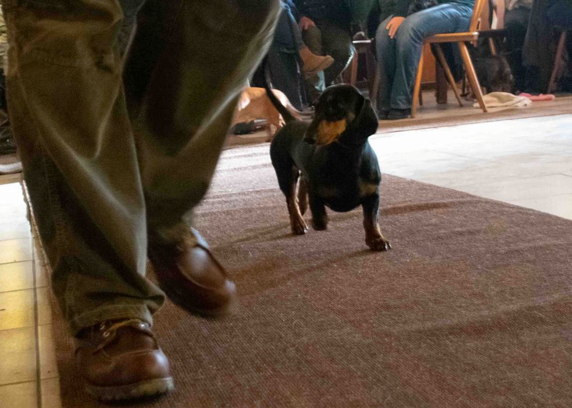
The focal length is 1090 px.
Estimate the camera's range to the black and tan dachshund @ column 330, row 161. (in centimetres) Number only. 242.5
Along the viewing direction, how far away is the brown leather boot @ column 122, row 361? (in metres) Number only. 1.969
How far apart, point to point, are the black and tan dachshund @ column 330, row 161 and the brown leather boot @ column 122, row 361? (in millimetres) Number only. 712
